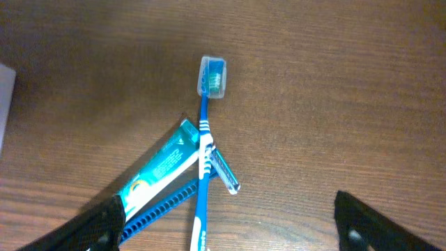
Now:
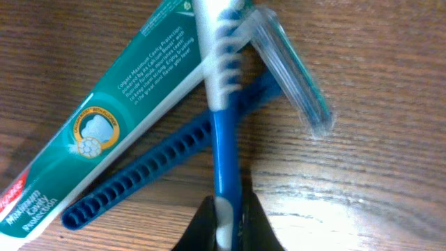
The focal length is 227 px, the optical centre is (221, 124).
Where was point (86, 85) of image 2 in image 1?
[130, 171]
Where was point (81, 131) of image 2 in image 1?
[133, 190]
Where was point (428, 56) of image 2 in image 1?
[276, 157]
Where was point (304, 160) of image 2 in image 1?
[231, 203]
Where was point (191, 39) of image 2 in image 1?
[182, 153]
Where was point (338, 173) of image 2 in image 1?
[247, 209]
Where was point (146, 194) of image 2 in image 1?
[154, 226]
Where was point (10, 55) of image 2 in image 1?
[94, 157]
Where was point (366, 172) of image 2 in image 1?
[259, 208]
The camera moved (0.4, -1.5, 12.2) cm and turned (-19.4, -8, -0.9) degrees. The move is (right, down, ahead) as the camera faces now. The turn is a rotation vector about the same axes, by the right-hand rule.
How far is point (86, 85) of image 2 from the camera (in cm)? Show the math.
Same point in image 1: (130, 171)
Lens distortion: small
With the camera's turn undone = (130, 171) rotated by (19.4, 8, 0.9) degrees = (166, 92)
Parallax in x = 166 − 86 = 80 px
Pixels from centre = 166 − 221 = -55 px
Depth = (focal length × move right − pixels from centre × move ahead) ÷ parallax = (227 × 0.4 − (-55) × 12.2) ÷ 80 = (90.8 − (-671)) ÷ 80 = 761.8 ÷ 80 = 9.5 cm
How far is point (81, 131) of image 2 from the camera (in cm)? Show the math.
Same point in image 1: (133, 190)
Lens distortion: small
With the camera's turn undone = (133, 190) rotated by (19.4, 8, 0.9) degrees = (170, 109)
Parallax in x = 170 − 81 = 89 px
Pixels from centre = 170 − 221 = -51 px
Depth = (focal length × move right − pixels from centre × move ahead) ÷ parallax = (227 × 0.4 − (-51) × 12.2) ÷ 89 = (90.8 − (-622.2)) ÷ 89 = 713 ÷ 89 = 8.0 cm
